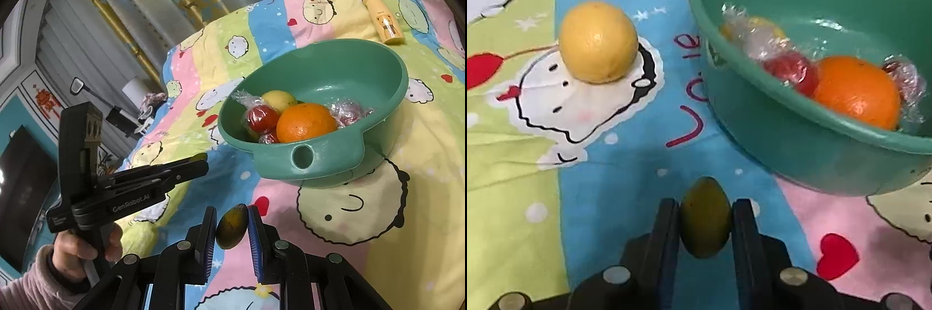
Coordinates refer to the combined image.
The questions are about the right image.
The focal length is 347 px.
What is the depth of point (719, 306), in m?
0.142
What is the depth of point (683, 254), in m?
0.158
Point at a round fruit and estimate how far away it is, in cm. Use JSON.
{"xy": [598, 41], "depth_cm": 20.1}
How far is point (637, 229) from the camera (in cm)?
16.3
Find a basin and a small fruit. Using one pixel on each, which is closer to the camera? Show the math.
Basin: pixel (843, 143), depth ≈ 13.5 cm
Small fruit: pixel (703, 225), depth ≈ 11.1 cm
Comparison: 11.1 < 13.5
Closer to the camera: small fruit
